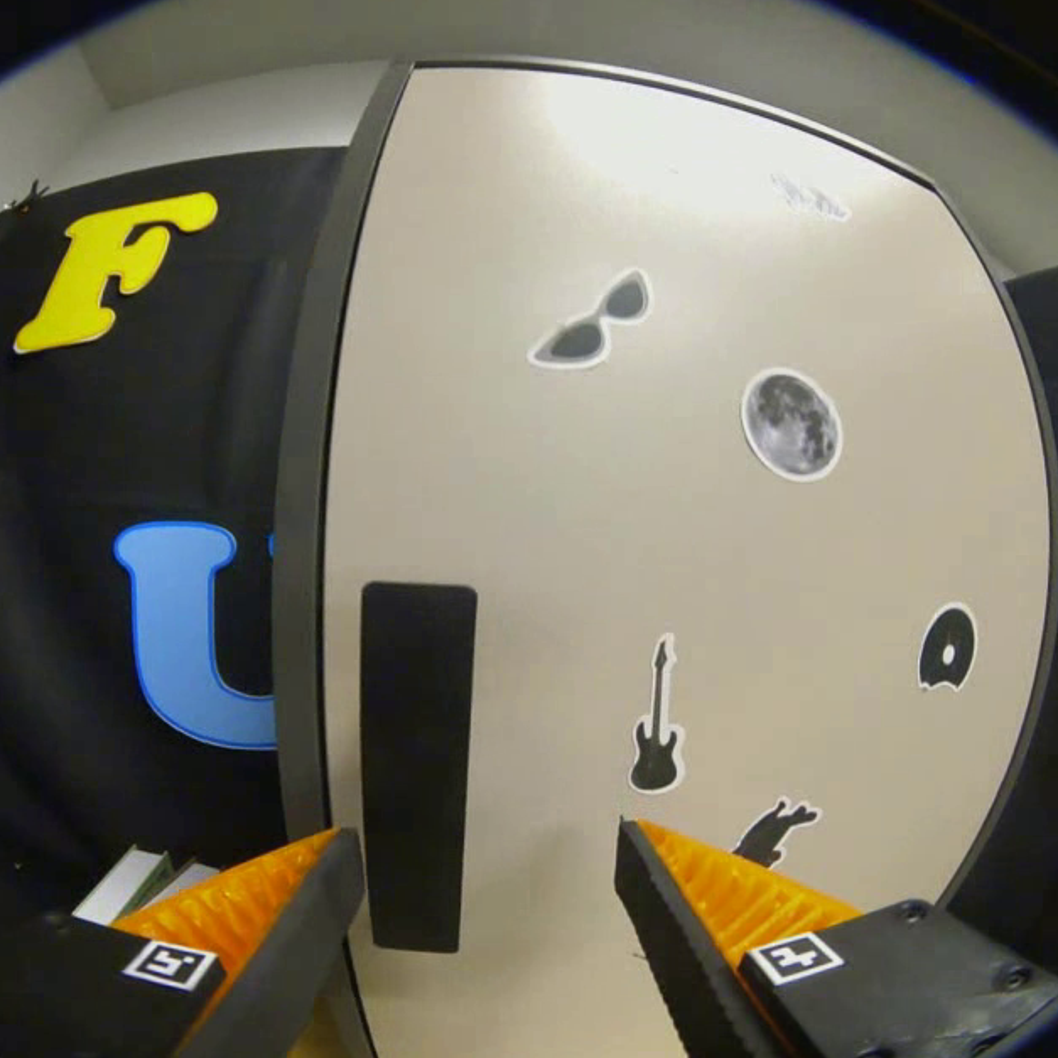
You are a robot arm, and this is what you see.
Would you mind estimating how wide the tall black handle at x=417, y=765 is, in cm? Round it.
approx. 3 centimeters
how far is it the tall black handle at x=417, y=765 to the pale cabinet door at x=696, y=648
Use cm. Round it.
approx. 10 centimeters
